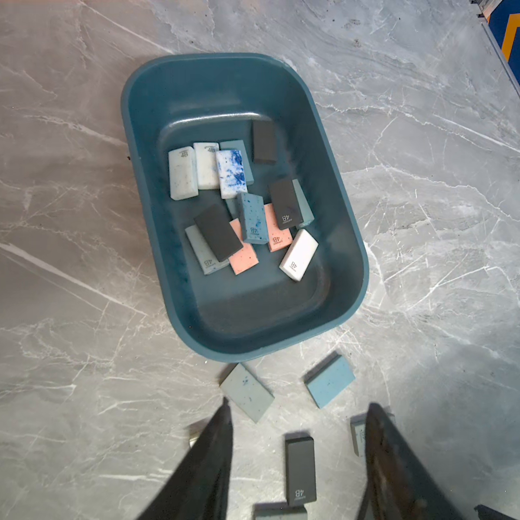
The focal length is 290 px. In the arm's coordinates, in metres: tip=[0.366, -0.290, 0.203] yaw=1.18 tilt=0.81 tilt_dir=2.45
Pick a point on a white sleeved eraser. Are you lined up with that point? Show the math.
White sleeved eraser: pixel (182, 157)
Where the gripper would land if lowered vertically: (243, 377)
Offset right in the image ~ -0.069 m
Offset up in the image ~ 0.186 m
Image right, in the arm's axes = (cos(yaw), sin(yaw)) = (cos(1.18), sin(1.18)) = (0.381, 0.925)
Image up, in the arm's axes = (-sin(yaw), cos(yaw)) = (-0.925, 0.381)
Move = offset right * image right + offset up * image up = -0.069 * (0.381, 0.925) + 0.186 * (-0.925, 0.381) = (-0.198, 0.007) m
Target = tip + move = (0.366, -0.290) + (-0.198, 0.007) = (0.168, -0.283) m
Length of the move = sqrt((-0.198)**2 + 0.007**2) = 0.198 m
Lined up (within 0.02 m)? 0.198 >= 0.02, so no
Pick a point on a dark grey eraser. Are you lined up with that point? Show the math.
Dark grey eraser: pixel (211, 221)
Where the gripper would land if lowered vertically: (243, 377)
Offset right in the image ~ -0.038 m
Offset up in the image ~ 0.126 m
Image right, in the arm's axes = (cos(yaw), sin(yaw)) = (cos(1.18), sin(1.18)) = (0.381, 0.925)
Image up, in the arm's axes = (-sin(yaw), cos(yaw)) = (-0.925, 0.381)
Move = offset right * image right + offset up * image up = -0.038 * (0.381, 0.925) + 0.126 * (-0.925, 0.381) = (-0.131, 0.013) m
Target = tip + move = (0.366, -0.290) + (-0.131, 0.013) = (0.235, -0.277) m
Length of the move = sqrt((-0.131)**2 + 0.013**2) = 0.132 m
Lined up (within 0.02 m)? 0.132 >= 0.02, so no
